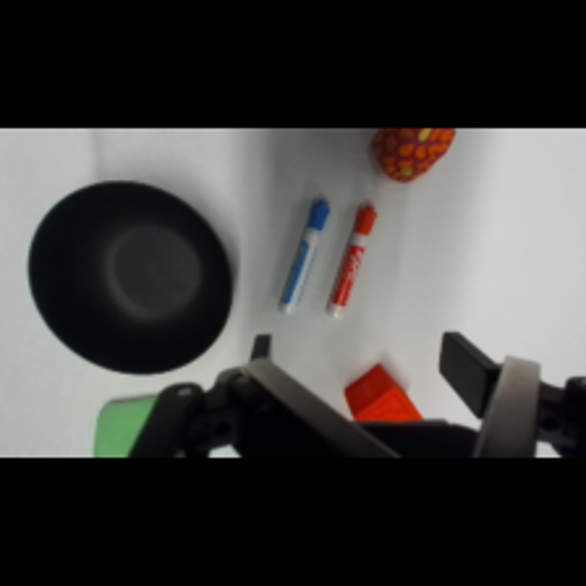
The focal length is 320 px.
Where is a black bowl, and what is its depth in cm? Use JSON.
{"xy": [129, 278], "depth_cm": 33.2}
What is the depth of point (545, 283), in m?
0.359
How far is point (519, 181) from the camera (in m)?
0.330
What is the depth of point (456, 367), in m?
0.135
